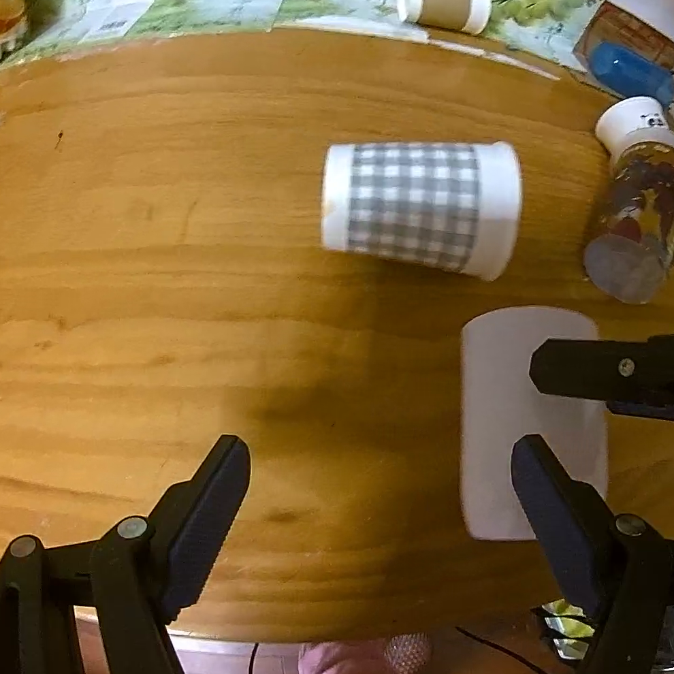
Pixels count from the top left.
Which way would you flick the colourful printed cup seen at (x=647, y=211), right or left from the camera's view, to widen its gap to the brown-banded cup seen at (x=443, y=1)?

Right

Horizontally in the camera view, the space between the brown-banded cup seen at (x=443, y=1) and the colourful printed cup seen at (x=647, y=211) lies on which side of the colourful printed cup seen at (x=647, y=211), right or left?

Left

